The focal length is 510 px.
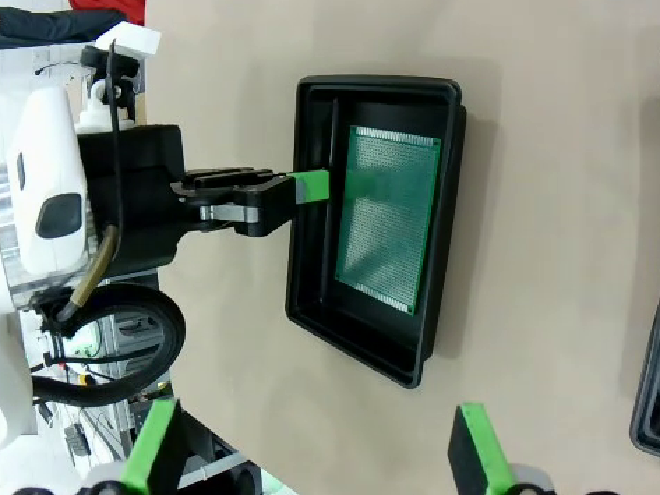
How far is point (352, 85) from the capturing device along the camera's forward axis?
1.025 ft

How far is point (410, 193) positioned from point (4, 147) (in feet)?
10.11

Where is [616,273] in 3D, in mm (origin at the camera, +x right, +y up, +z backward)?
(151, -12, -233)

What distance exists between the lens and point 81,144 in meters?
0.24

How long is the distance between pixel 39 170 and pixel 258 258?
282 millimetres

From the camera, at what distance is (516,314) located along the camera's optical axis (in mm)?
280

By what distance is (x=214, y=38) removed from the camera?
47.9 cm

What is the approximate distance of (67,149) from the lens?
204 millimetres

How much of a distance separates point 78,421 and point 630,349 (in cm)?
205.2

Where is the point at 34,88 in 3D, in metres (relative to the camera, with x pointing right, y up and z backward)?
(-1.857, 1.036, -2.665)

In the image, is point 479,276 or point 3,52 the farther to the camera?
point 3,52

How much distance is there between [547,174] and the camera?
0.26m

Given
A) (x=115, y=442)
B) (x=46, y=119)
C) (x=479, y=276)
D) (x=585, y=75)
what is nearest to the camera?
(x=46, y=119)

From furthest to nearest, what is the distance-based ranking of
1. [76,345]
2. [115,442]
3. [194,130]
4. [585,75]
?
1. [115,442]
2. [76,345]
3. [194,130]
4. [585,75]

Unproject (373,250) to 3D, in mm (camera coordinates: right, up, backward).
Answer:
(31, -2, -358)

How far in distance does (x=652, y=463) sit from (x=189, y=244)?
20.23 inches

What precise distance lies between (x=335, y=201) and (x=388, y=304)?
8.7 centimetres

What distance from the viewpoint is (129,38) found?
23.1 cm

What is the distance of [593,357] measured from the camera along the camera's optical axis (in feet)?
0.81

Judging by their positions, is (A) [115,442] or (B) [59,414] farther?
(B) [59,414]

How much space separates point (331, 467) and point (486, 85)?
0.35m

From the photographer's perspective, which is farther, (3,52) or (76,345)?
(3,52)

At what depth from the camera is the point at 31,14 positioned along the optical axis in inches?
86.16
